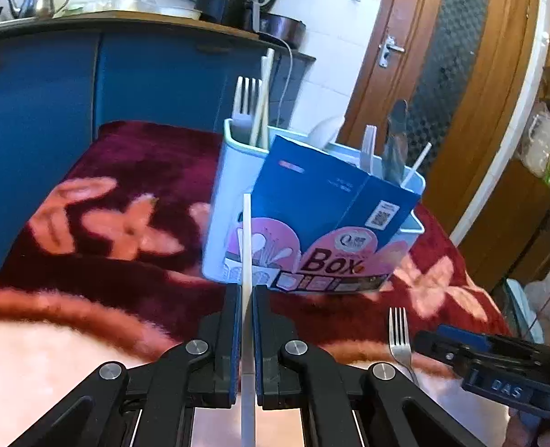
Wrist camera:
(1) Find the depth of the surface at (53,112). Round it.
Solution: Close to 0.35 m.
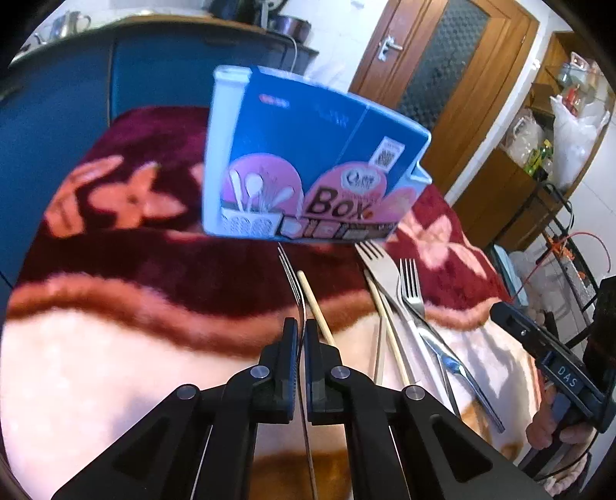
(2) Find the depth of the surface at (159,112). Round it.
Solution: Close to 0.29 m.
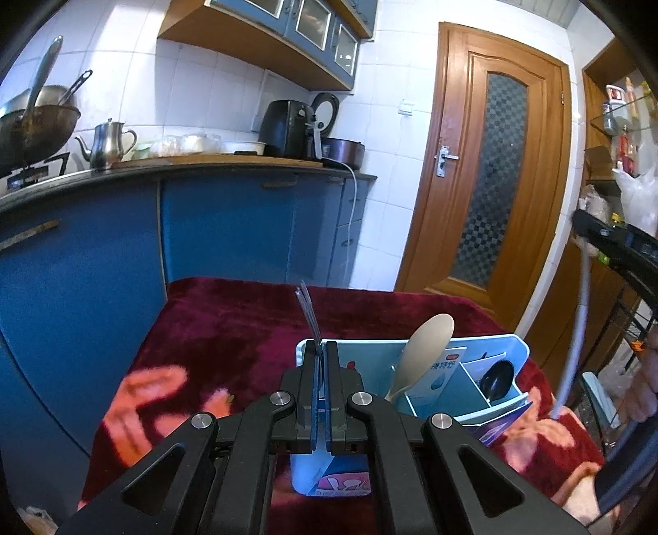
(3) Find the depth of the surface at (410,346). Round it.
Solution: Close to 0.14 m.
